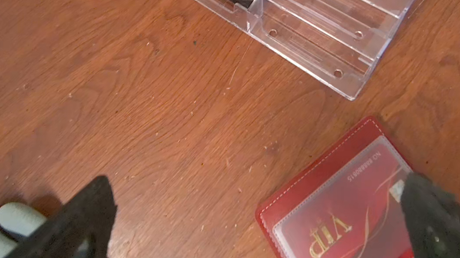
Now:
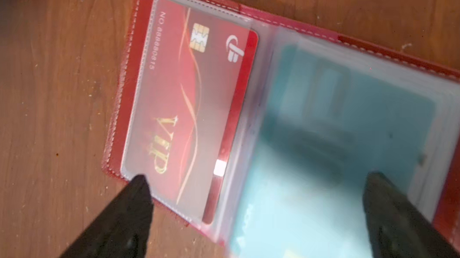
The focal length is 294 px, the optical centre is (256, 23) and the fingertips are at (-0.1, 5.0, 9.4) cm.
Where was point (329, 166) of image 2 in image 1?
out of view
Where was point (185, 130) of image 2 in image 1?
[353, 243]
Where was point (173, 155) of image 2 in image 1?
[331, 251]
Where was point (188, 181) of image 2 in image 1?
out of view
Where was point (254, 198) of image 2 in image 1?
out of view
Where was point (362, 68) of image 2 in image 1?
out of view
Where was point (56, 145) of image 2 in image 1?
[205, 156]
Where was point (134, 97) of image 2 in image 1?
[321, 185]
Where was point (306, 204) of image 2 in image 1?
out of view
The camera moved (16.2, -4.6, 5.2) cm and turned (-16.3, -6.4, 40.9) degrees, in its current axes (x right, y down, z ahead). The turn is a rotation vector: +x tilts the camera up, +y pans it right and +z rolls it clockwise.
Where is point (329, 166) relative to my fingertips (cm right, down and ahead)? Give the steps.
Match in image 1: out of view, so can't triangulate
Depth ≈ 10.6 cm
Right of the camera ≈ 2.6 cm
Down from the camera ≈ 4.9 cm
Offset = (right, down, depth) - fingertips = (2.6, 4.9, 10.6) - (-0.1, 5.0, 9.4) = (2.7, -0.1, 1.2) cm
Between the fingers? maybe
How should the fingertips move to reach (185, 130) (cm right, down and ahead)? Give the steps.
Match in image 1: (353, 243)
Lens distortion: small
Corrected for the turn = (353, 243) rotated by (16.3, 6.4, -40.9) degrees = (464, 33)
Parallax in x = 464 - 185 = 279 px
Pixels from centre = 464 - 256 = 208 px
Depth = (focal length * move right - pixels from centre * move ahead) / parallax = (294 * 16.2 - 208 * 5.2) / 279 = (4762.8 - 1081.6) / 279 = 3681.2 / 279 = 13.2 cm
Right of the camera ≈ -3.2 cm
Down from the camera ≈ 4.5 cm
Offset = (right, down, depth) - fingertips = (-3.2, 4.5, 13.2) - (-0.1, 5.0, 9.4) = (-3.1, -0.5, 3.8) cm
Between the fingers? no
